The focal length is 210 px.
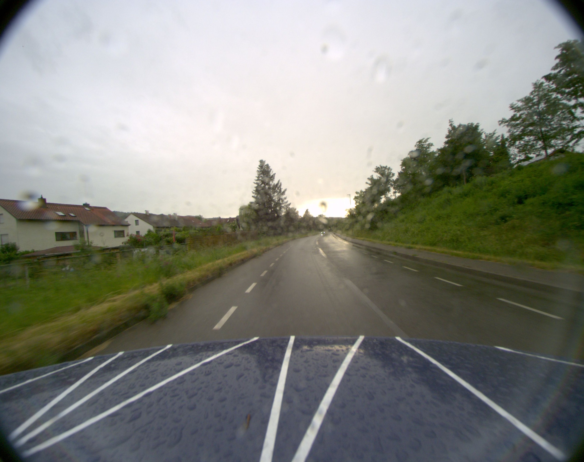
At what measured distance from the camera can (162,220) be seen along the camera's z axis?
4893cm

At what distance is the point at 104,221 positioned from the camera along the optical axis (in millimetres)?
33850

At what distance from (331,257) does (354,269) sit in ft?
13.0

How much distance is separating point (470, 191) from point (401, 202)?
39.7 feet

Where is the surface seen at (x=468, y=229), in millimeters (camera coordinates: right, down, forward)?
(10241, -212, 11951)

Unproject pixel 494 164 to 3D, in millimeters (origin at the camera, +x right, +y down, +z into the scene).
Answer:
(27851, -9445, 28329)

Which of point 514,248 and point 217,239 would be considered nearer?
point 514,248

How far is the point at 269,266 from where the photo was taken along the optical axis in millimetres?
9904

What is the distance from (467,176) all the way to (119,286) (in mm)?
34758

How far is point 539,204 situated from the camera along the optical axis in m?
9.80

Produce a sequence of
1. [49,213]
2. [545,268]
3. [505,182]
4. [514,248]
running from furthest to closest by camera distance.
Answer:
[49,213]
[505,182]
[514,248]
[545,268]

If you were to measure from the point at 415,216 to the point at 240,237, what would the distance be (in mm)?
20435

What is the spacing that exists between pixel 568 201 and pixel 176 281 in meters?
15.9

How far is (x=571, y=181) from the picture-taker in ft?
30.7

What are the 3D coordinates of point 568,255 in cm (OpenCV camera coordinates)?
(909, 73, 678)

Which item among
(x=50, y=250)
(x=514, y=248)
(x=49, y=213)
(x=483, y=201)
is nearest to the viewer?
(x=514, y=248)

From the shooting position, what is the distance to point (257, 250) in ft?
44.8

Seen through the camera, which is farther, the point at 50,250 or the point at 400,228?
the point at 50,250

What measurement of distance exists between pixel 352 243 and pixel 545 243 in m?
15.4

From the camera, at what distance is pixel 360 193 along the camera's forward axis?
2074 inches

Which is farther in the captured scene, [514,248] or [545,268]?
[514,248]

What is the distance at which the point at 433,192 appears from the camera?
90.7 feet

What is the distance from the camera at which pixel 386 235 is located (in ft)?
71.4
